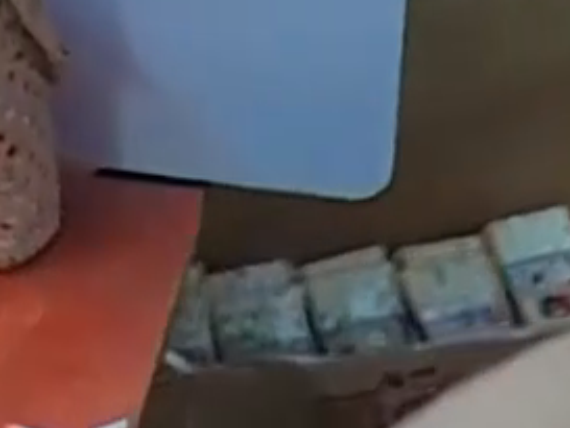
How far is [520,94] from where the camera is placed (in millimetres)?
1097

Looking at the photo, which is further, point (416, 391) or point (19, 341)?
point (416, 391)

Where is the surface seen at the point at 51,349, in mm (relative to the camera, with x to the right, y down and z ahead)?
(-95, 55, 556)

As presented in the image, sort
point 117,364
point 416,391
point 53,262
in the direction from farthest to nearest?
point 416,391
point 53,262
point 117,364

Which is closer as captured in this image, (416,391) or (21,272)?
(21,272)

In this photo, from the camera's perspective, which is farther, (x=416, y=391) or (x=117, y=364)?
(x=416, y=391)

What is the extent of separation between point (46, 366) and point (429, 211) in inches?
25.16

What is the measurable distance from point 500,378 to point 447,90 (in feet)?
2.32

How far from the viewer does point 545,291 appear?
1094 millimetres

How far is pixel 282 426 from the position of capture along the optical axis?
70.5 cm

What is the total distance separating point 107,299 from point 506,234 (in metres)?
0.63

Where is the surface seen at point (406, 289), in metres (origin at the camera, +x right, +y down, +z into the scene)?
(0.100, 0.062, 1.110)

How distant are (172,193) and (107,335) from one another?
111 mm

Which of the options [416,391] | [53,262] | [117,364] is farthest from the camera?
[416,391]

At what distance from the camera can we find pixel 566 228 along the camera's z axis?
115.2cm

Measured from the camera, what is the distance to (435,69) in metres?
1.04

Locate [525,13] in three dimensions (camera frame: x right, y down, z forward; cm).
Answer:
(18.8, -15.7, 104.0)

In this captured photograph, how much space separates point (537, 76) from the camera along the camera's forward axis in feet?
3.58

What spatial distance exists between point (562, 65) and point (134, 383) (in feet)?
2.16

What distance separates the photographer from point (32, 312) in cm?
57.5

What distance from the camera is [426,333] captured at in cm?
108.9

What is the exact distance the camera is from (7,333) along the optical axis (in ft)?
1.85

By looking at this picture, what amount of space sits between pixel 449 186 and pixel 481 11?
0.18 m
